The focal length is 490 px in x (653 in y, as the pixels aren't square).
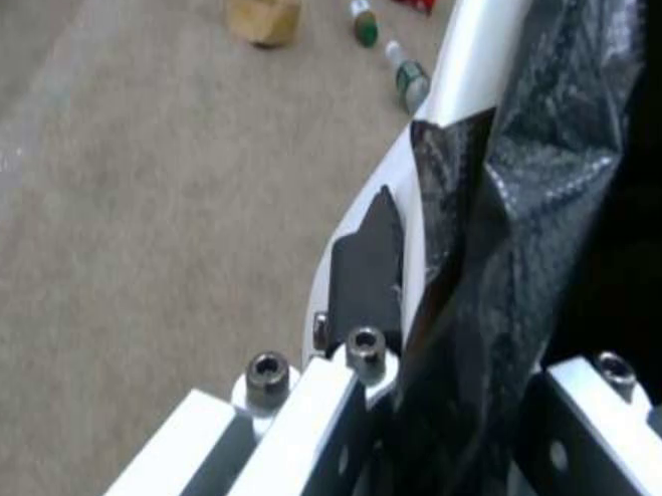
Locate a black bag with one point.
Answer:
(530, 148)

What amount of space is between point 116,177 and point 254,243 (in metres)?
0.219

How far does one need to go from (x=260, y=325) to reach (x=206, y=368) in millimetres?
73

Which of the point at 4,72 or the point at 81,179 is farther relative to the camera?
the point at 4,72

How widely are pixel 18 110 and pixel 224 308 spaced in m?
0.449

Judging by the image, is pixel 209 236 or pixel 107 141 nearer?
pixel 209 236

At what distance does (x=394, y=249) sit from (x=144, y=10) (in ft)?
3.427

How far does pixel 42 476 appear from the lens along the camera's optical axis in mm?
461

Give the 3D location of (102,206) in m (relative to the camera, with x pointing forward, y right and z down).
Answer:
(0.672, -0.305, -0.043)

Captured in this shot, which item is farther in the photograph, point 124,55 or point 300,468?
point 124,55

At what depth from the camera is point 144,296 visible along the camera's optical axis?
0.590 m

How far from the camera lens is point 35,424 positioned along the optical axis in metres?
0.489

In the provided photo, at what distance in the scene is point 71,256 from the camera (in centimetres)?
61.5

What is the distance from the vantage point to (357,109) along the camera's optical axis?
2.900 ft

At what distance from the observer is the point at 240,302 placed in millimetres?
601

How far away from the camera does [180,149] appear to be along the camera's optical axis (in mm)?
759

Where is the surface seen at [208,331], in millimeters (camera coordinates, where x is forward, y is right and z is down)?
(571, -139, 71)

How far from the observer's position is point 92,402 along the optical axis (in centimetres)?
50.8
